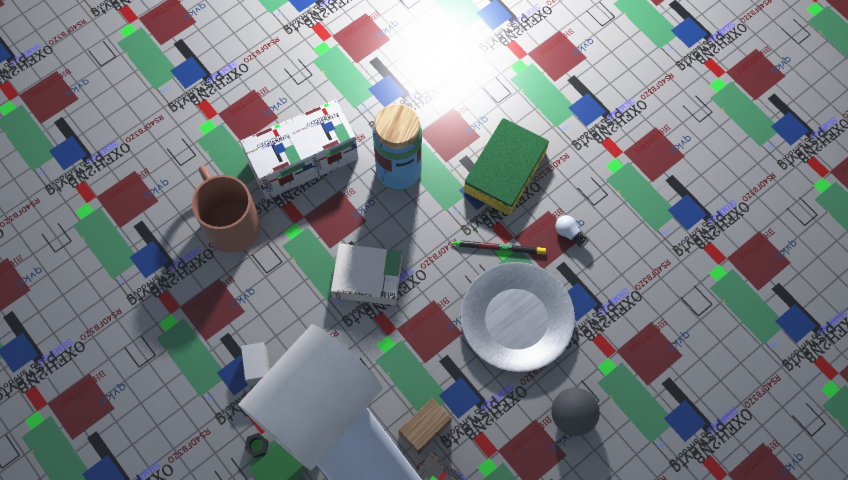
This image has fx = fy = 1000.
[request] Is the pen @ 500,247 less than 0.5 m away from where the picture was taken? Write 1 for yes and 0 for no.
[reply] 0
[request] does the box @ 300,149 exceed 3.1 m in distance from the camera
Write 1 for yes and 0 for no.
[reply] 0
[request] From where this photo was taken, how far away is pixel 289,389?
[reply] About 0.64 m.
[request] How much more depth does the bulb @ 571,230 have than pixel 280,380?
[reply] About 0.67 m.
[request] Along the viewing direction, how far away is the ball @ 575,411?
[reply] About 1.20 m.
